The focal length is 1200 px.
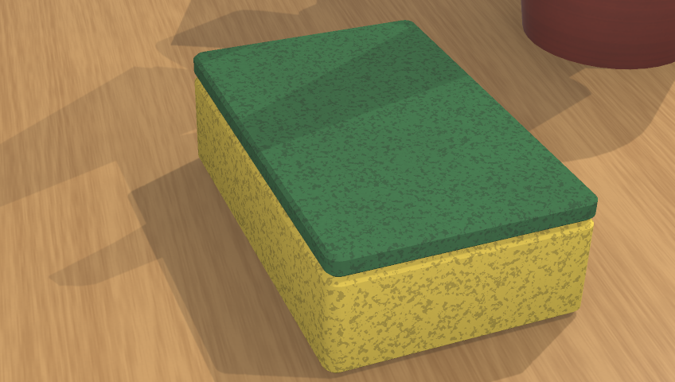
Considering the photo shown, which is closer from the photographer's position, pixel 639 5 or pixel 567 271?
pixel 567 271

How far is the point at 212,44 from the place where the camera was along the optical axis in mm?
428

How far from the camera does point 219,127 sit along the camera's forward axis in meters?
0.330

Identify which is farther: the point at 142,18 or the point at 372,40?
the point at 142,18

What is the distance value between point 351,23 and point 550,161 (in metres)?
0.164

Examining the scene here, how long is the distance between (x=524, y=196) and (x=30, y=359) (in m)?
0.123

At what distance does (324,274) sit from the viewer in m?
0.270

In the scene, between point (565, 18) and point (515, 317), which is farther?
point (565, 18)

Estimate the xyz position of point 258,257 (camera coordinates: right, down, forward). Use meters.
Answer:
(-0.021, 0.018, 0.318)

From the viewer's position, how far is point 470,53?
426mm

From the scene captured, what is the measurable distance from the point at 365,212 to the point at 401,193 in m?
0.012

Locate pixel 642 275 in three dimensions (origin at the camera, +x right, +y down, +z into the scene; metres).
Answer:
(0.081, 0.022, 0.318)

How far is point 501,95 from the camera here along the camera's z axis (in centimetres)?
40.0

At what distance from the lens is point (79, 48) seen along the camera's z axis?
0.423 metres

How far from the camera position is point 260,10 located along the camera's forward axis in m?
0.453

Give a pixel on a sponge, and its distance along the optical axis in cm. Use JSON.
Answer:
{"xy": [388, 192], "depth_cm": 28.5}

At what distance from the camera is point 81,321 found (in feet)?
0.977
